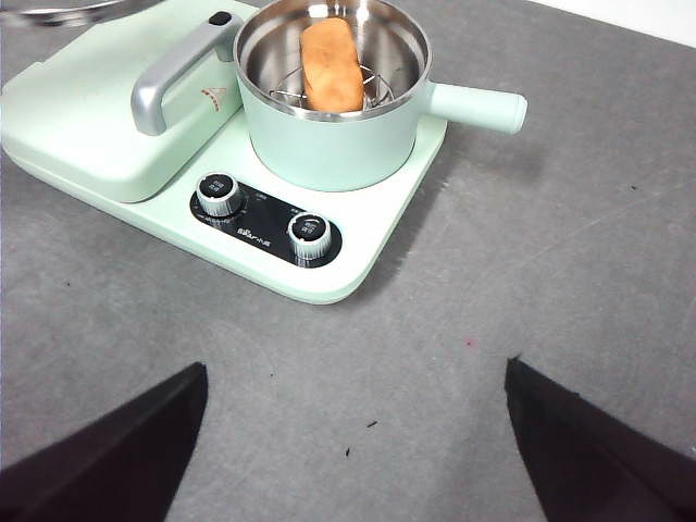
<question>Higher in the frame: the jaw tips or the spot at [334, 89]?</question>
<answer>the spot at [334, 89]</answer>
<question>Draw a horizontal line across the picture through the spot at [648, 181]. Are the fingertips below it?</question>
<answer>yes</answer>
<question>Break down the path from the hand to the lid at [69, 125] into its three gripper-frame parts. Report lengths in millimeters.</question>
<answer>left by 237 millimetres, up by 28 millimetres, forward by 316 millimetres</answer>
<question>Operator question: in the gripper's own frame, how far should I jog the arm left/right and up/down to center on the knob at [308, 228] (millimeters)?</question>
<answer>left by 38 millimetres, down by 43 millimetres</answer>
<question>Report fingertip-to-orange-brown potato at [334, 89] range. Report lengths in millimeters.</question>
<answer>around 314 millimetres</answer>
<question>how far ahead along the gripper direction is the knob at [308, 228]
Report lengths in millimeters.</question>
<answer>around 258 millimetres</answer>
